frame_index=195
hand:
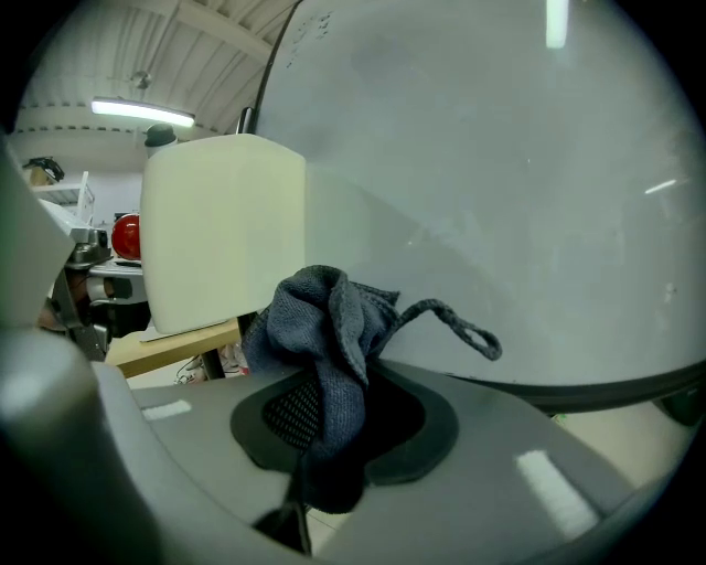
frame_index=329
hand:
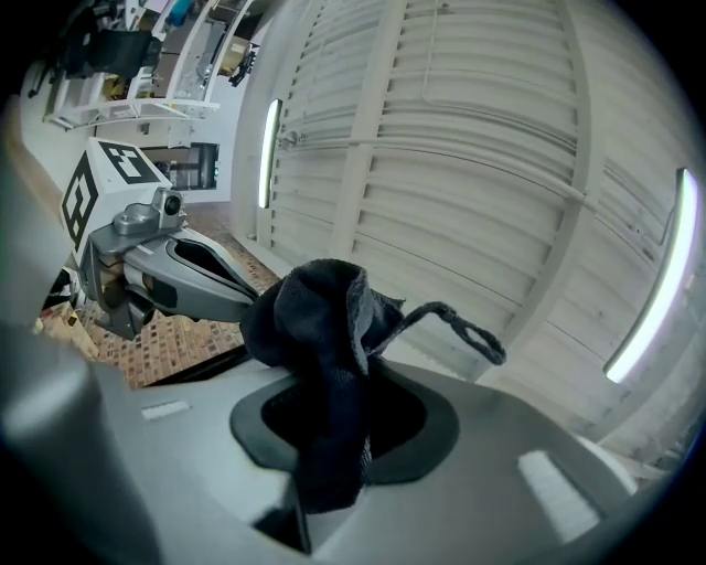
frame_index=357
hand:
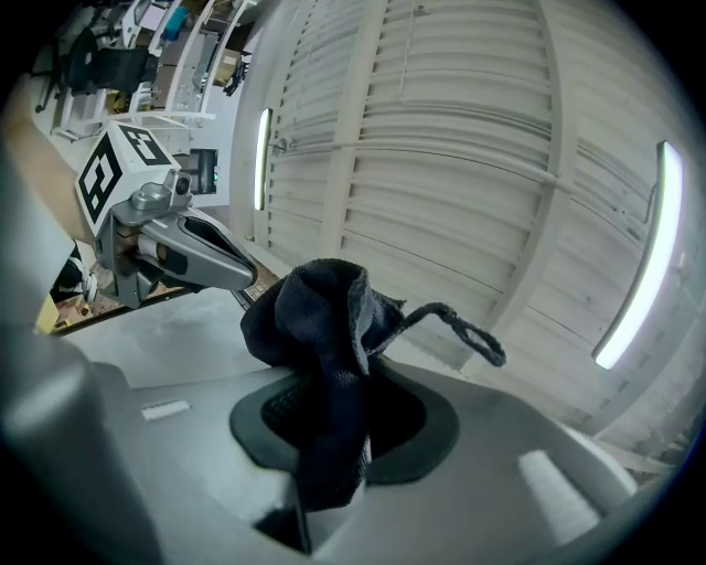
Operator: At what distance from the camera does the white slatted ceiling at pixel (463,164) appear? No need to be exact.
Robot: 0.76 m
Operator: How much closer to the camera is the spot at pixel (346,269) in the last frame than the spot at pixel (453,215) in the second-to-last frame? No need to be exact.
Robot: 0.80 m
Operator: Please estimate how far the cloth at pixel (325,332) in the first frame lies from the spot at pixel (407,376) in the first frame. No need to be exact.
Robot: 0.05 m
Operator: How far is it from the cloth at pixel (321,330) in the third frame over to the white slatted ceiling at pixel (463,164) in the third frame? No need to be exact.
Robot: 1.19 m
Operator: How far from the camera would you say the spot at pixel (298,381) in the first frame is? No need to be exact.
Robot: 0.07 m
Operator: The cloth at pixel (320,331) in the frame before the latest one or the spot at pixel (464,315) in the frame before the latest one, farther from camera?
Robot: the spot at pixel (464,315) in the frame before the latest one
